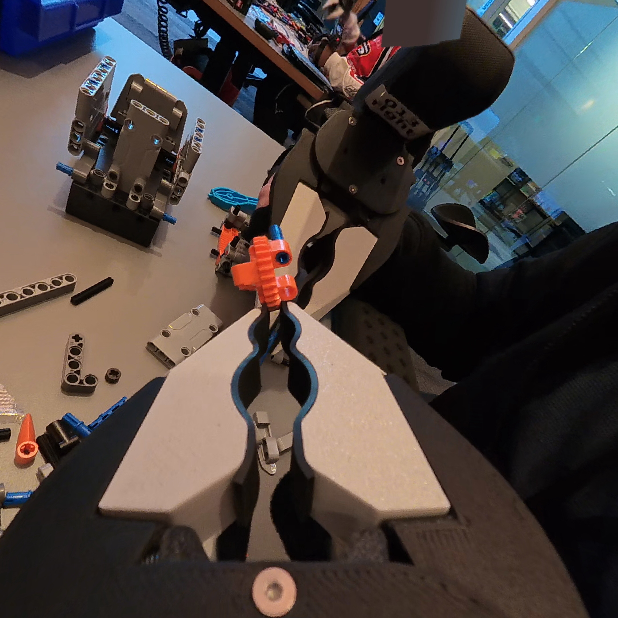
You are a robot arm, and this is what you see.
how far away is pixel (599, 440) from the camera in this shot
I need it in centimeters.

about 24.3 cm

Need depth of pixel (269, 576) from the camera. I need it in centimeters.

about 4.7 cm

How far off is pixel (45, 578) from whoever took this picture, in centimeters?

about 4.6 cm

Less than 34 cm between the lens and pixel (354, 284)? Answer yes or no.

yes

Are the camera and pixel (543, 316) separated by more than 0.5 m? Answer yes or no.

no

